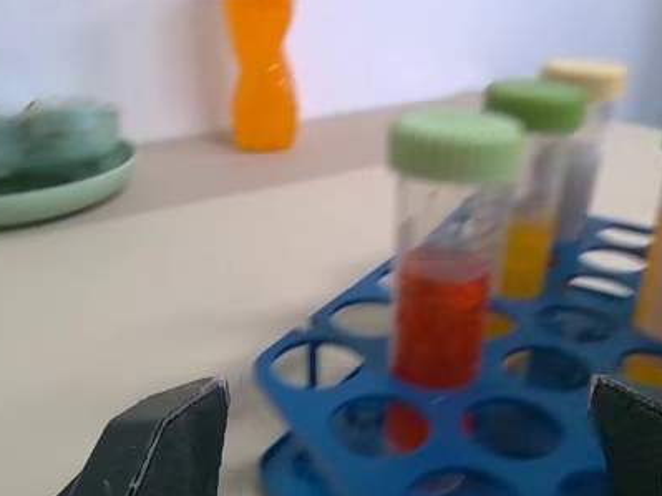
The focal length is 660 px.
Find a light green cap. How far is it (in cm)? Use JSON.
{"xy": [550, 106], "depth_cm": 21.1}
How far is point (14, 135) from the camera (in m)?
0.43
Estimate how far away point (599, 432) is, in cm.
9.9
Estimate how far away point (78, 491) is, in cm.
6.7
